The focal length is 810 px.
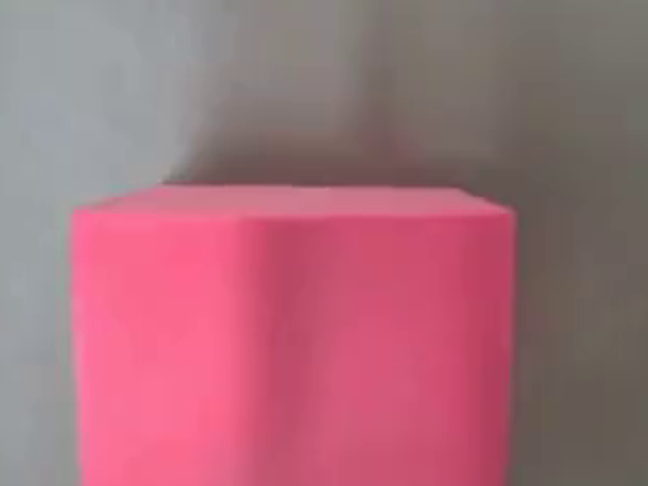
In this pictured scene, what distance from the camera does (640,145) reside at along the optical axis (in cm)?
17.1

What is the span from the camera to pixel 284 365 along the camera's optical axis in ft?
0.34

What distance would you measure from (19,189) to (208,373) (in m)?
0.09

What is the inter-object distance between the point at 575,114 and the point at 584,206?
0.02 meters

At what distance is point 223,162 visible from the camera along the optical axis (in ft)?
0.56

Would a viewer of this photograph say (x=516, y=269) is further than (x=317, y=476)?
Yes

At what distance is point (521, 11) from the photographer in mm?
167

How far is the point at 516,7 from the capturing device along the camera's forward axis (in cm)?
16.7

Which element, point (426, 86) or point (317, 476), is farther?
point (426, 86)

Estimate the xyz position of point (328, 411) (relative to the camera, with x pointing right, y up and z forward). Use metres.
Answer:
(0.001, -0.022, 0.104)

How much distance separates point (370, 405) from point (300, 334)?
13 mm

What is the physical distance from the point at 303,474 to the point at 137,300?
0.101 ft

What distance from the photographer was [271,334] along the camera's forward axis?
4.04 inches

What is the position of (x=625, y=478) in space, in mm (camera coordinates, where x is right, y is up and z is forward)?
(69, -54, 180)

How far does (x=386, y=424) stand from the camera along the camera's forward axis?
0.10 metres

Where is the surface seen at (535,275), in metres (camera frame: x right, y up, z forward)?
(0.046, -0.007, 0.173)

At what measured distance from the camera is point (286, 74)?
0.17 metres

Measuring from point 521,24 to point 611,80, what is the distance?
2.3 centimetres

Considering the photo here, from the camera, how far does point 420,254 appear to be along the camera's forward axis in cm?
10.2

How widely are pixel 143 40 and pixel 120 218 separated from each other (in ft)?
0.26
